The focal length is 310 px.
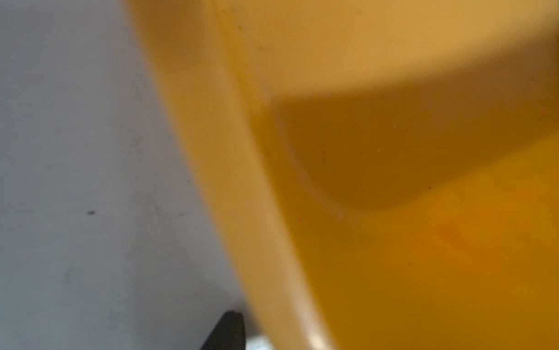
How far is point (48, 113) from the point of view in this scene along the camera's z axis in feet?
0.269

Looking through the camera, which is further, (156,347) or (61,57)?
(156,347)

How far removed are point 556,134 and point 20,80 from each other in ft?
0.552

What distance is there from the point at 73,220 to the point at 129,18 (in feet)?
0.172

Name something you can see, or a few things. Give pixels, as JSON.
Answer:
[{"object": "box wall", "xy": [244, 166]}]

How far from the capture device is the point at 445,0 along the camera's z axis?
0.292 feet

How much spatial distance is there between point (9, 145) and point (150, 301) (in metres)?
0.054

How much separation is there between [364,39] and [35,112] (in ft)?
0.296

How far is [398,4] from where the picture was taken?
87mm

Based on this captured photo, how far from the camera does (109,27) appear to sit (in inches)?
3.14

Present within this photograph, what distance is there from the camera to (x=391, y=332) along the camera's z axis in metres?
0.073

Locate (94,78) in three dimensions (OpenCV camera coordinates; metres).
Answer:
(-0.048, -0.024, 0.082)

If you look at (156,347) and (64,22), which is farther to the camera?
(156,347)

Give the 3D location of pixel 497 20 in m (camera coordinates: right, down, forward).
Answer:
(0.072, -0.048, 0.094)

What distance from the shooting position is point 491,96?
9.8 centimetres

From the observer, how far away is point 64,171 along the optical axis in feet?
0.280

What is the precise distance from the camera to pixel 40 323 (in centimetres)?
9.3
